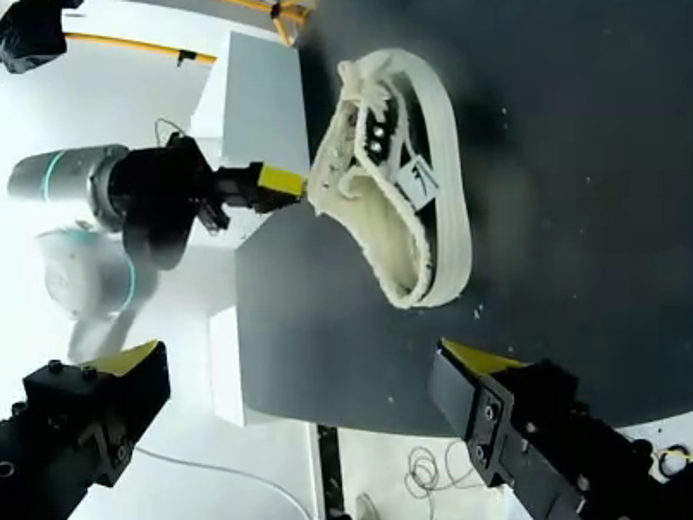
What distance is the spot at pixel column 9, row 117 from the camera at?

about 3.7 ft

Report the depth value at the shoe at column 399, row 195.

about 0.9 ft

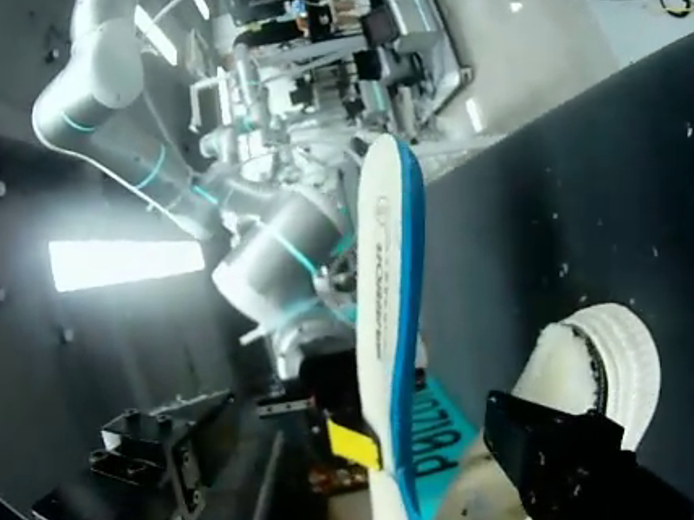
What distance is the shoe at column 586, row 370 from the camera at?

about 0.4 ft

Report the depth value at the insole at column 391, row 353.

about 0.4 ft

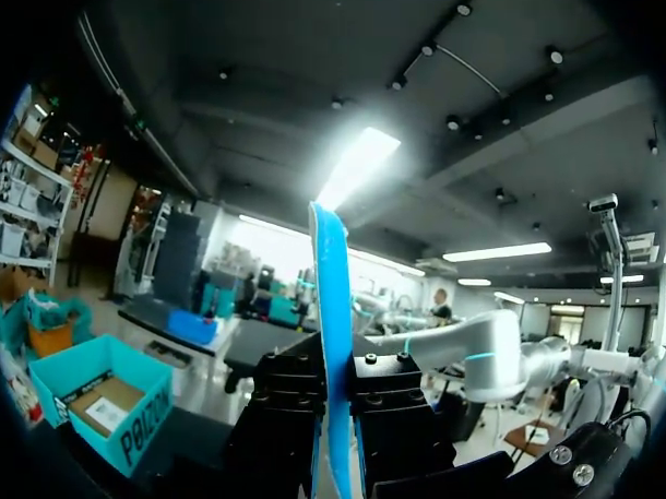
What distance is the spot at pixel column 246, row 334 from the camera at?

about 5.6 ft

Report the depth value at the spot at pixel column 460, row 385.

about 5.4 ft

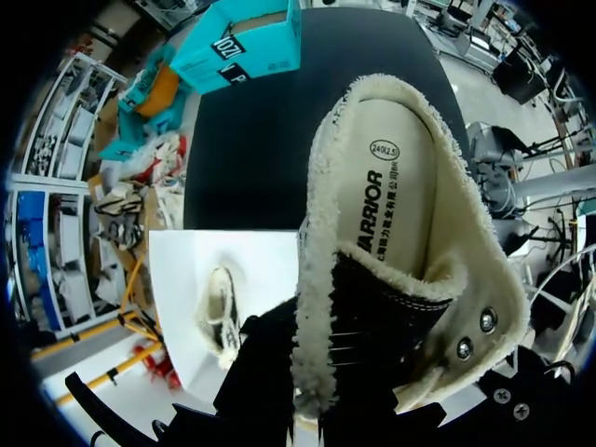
What distance is the spot at pixel column 172, row 115 from the camera at?

about 3.7 ft

Report the depth value at the spot at pixel column 292, row 74.

about 1.2 ft

